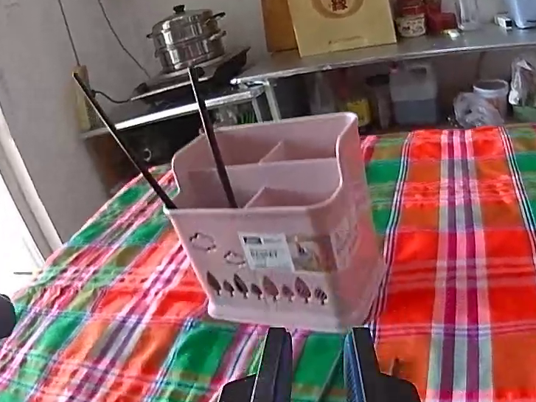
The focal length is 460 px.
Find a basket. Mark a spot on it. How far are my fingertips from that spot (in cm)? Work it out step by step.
Where the fingertips would meet: pixel (317, 354), depth ≈ 12.9 cm
Basket: pixel (294, 257), depth ≈ 32.2 cm
Ahead = object depth - fingertip depth = 32.2 - 12.9 = 19.3 cm
Right of the fingertips ≈ -1.5 cm
Down from the fingertips ≈ -1.6 cm
Distance = sqrt(ahead^2 + right^2 + down^2) = sqrt(19.3^2 + (-1.5)^2 + (-1.6)^2) = 19.4 cm
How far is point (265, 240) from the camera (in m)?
0.32
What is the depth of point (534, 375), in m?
0.26
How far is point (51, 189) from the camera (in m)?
1.37
